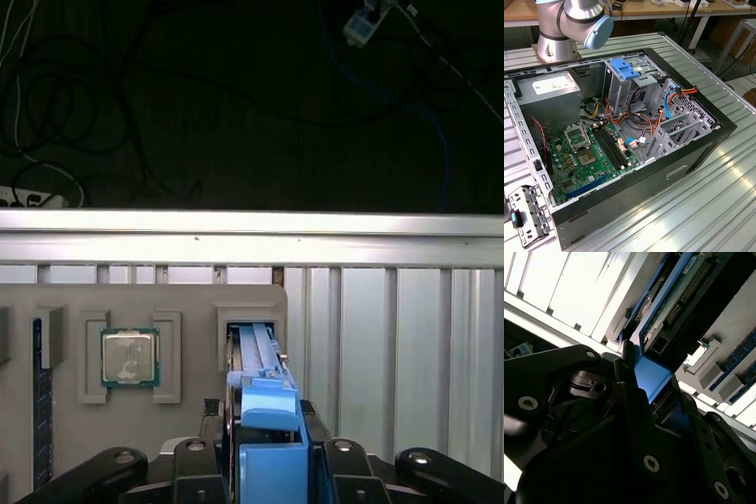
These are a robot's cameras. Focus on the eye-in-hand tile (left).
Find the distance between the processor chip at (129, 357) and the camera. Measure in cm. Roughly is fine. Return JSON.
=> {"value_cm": 26}
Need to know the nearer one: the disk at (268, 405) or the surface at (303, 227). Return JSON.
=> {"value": "disk at (268, 405)"}
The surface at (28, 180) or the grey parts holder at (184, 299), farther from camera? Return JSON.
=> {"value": "surface at (28, 180)"}
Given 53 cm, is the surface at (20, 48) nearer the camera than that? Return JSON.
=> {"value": false}
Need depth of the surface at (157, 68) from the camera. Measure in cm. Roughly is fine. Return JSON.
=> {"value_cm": 111}
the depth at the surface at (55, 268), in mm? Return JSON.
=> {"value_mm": 274}
